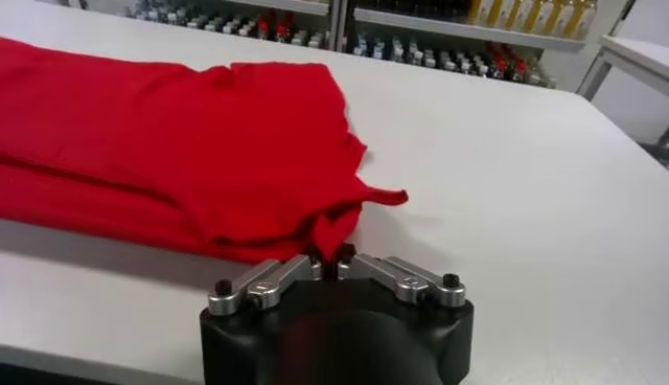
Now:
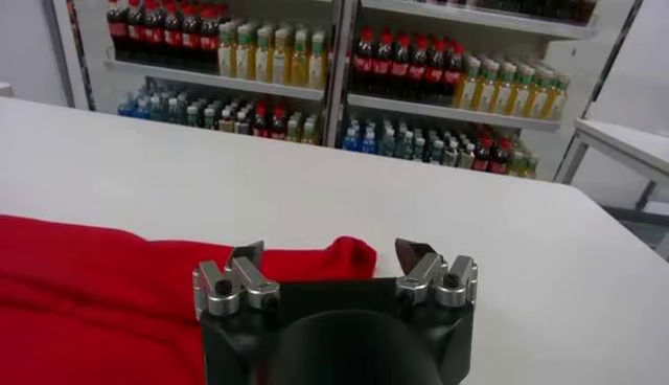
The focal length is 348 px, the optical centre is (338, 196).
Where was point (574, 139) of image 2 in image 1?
[597, 59]
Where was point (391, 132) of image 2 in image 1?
[400, 51]
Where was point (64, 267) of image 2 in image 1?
[42, 135]
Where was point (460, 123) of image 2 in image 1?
[475, 44]
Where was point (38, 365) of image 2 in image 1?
[17, 206]
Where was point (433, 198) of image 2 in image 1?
[422, 97]
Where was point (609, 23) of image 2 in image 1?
out of view
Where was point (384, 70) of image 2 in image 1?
out of view
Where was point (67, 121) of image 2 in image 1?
[50, 16]
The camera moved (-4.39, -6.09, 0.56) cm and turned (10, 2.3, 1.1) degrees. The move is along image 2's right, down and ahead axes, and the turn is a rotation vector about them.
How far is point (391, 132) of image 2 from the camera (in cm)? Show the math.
Match in image 1: (400, 51)
Lens distortion: small
With the camera's turn undone = (400, 51) rotated by (-10, -2.3, -1.1) degrees = (381, 118)
Disparity in y = 118 - 132 = -14 px
Pixels from centre = 118 - 196 = -78 px
Depth = (focal length · move down - pixels from centre · move ahead) / disparity = (348 · (-6.09) - (-78) · 0.56) / (-14) = (-2119.32 - (-43.68)) / (-14) = -2075.64 / (-14) = 148.3 cm
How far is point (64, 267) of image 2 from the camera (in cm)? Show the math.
Match in image 1: (42, 135)
Lens distortion: small
With the camera's turn undone = (42, 135) rotated by (-10, -2.3, -1.1) degrees = (21, 201)
Disparity in y = 201 - 267 = -66 px
Pixels from centre = 201 - 196 = 5 px
Depth = (focal length · move down - pixels from centre · move ahead) / disparity = (348 · (-6.09) - 5 · 0.56) / (-66) = (-2119.32 - 2.8) / (-66) = -2122.12 / (-66) = 32.2 cm
